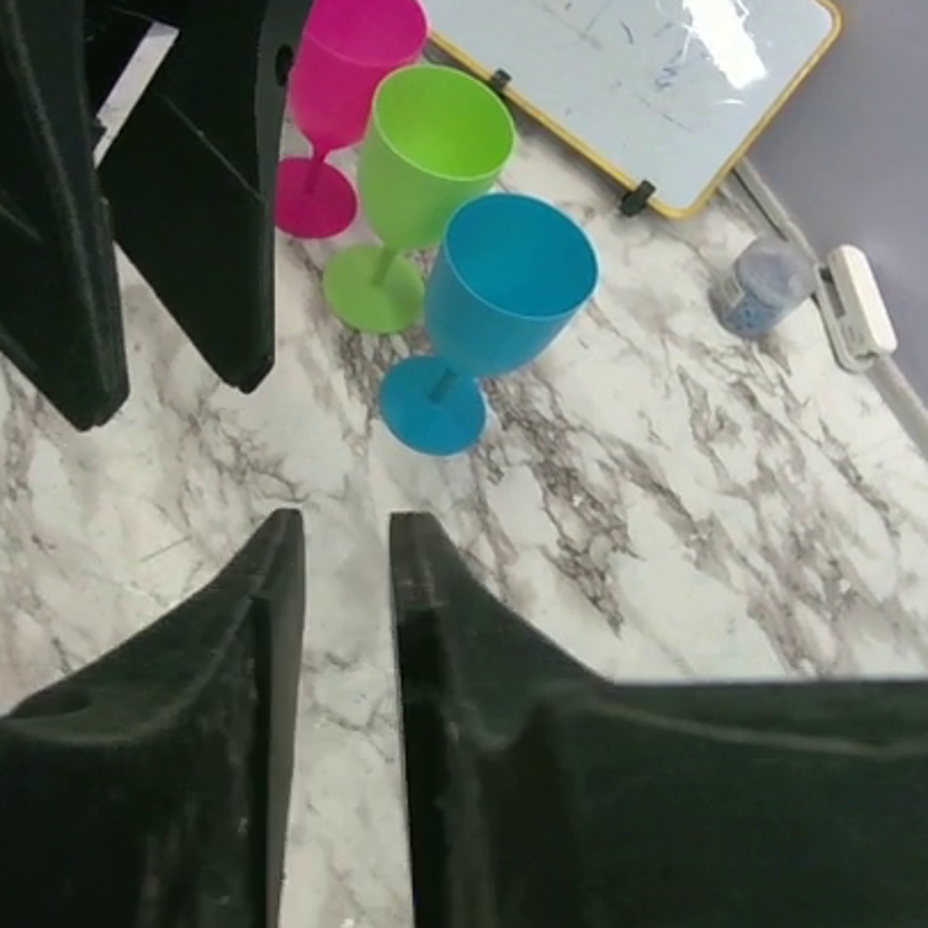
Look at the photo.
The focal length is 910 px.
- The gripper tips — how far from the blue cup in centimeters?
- roughly 39.4 centimeters
